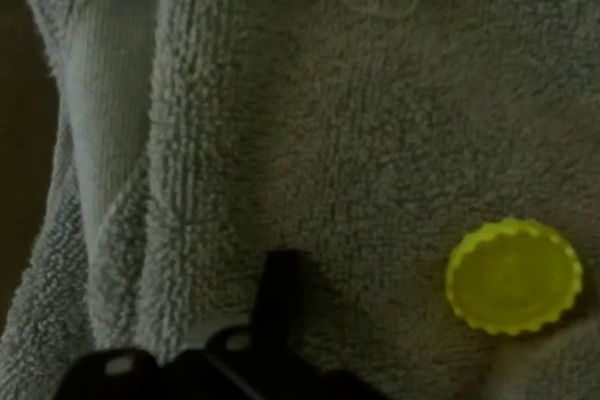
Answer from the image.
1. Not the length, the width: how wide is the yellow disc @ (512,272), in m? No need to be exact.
approx. 0.03 metres
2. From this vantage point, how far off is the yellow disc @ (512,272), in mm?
approx. 153 millimetres
